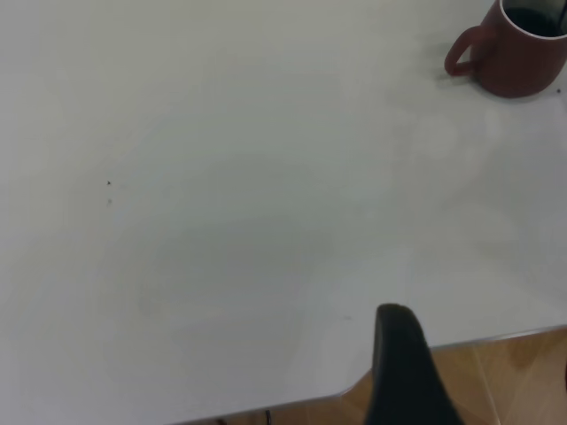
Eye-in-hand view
### Checking: how far is point column 273, row 180 from my camera right now in centimetres? Reply in plain English.
Looks like 53 cm.

### Checking: how far is the red cup at column 518, row 61 from my camera right now in centimetres? Reply in plain English.
Looks like 51 cm.

### Checking: how far is point column 448, row 253 from my camera right now in centimetres? Reply in plain English.
Looks like 50 cm.

### Checking: how far is point column 473, row 72 from my camera right now in centimetres? Reply in plain English.
Looks like 57 cm.

### Checking: how far is point column 432, row 299 from my camera right now in centimetres? Reply in plain English.
Looks like 48 cm.

